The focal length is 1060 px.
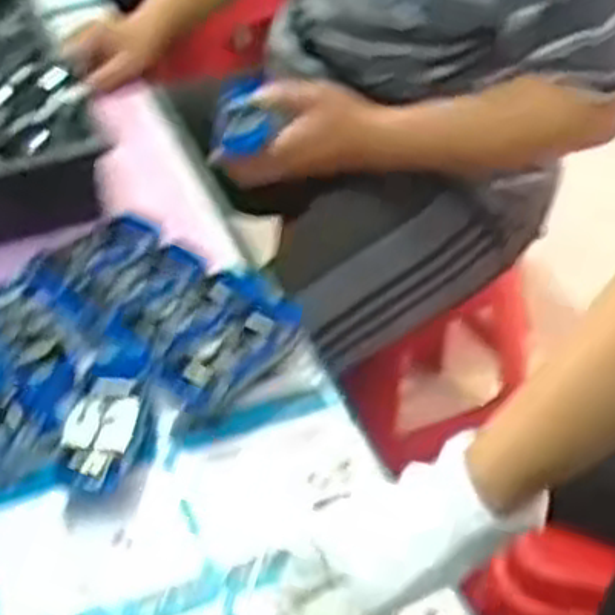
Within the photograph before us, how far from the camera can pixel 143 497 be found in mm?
749

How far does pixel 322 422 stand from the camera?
800 millimetres

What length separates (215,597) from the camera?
671 millimetres

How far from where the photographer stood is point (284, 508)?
73.7 centimetres

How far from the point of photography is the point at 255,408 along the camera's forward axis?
806 mm

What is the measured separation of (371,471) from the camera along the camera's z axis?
765mm

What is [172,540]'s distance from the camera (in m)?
0.722

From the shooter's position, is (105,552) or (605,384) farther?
(105,552)

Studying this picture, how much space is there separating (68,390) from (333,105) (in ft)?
1.195

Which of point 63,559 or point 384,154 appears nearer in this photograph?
point 63,559

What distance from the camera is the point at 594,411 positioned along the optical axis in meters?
0.462

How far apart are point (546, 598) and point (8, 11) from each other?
2.884 ft

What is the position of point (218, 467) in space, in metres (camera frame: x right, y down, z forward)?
(-0.065, 0.117, 0.769)

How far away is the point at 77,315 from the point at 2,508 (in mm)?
195

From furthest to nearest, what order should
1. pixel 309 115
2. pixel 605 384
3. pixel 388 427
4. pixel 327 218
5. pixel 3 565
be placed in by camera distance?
pixel 388 427, pixel 327 218, pixel 309 115, pixel 3 565, pixel 605 384

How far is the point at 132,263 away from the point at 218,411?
0.194 meters

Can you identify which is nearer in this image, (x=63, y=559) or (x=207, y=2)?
(x=63, y=559)

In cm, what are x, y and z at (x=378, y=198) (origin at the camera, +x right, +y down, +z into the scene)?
(8.3, -12.8, 126.9)

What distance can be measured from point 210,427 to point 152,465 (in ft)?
0.178

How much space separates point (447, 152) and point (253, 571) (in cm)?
51.6

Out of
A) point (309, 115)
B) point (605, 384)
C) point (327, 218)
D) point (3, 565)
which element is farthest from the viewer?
point (327, 218)

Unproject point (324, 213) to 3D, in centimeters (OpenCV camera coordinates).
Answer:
(1.9, -10.9, 124.8)

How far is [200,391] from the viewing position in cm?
80.3
